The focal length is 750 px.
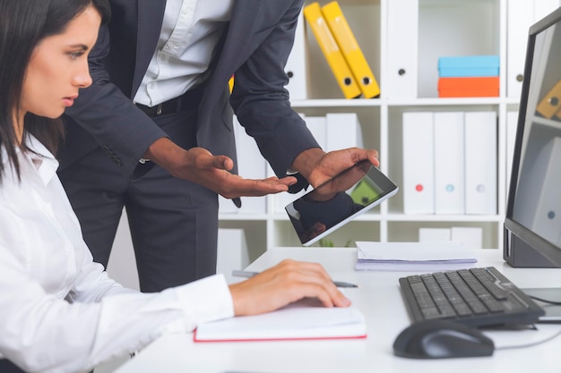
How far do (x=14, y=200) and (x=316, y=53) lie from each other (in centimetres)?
197

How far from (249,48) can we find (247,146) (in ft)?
3.18

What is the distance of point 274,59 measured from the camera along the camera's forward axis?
181cm

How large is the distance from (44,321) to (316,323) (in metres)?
0.31

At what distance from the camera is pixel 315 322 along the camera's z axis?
85cm

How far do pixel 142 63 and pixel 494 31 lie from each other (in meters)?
1.61

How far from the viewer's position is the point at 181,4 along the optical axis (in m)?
1.60

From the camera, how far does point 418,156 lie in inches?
101

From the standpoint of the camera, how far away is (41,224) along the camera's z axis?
1.05 metres

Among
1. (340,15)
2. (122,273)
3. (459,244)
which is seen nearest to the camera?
(459,244)

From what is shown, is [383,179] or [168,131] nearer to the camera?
[383,179]

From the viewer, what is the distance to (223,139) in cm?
178

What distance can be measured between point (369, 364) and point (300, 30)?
198 cm

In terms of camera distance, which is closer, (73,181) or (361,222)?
(73,181)

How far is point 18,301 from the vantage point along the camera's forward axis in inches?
34.0

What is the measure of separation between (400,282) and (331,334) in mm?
354

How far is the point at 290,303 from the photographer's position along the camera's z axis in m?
0.96

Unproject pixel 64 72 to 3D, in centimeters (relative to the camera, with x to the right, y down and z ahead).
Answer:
(-34, -18, 118)

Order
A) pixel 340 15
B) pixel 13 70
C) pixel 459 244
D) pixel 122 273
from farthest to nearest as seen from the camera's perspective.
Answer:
pixel 122 273 > pixel 340 15 > pixel 459 244 > pixel 13 70

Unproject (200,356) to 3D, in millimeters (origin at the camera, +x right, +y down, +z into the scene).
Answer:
(-84, 178, 781)

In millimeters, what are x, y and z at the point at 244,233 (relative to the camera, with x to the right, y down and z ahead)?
(-134, 172, 2758)

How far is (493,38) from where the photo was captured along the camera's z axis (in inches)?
108

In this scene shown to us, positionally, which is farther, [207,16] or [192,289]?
[207,16]
